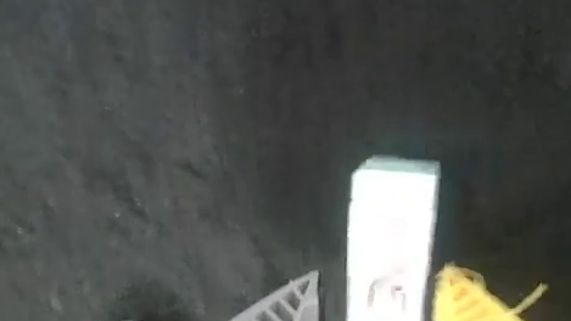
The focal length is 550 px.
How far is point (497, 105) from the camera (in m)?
0.125
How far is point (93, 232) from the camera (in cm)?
13.9
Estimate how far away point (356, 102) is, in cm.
12.7
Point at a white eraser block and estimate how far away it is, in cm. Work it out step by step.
Pixel: (392, 218)
Edge pixels: (347, 290), (424, 297)
Size in the image = √((424 − 347)² + (297 − 290)²) = 77 px
Physical size ≈ 1.5 cm
Distance = focal length × physical size ÷ size in the image = 550 × 1.5 ÷ 77 = 10.7 cm
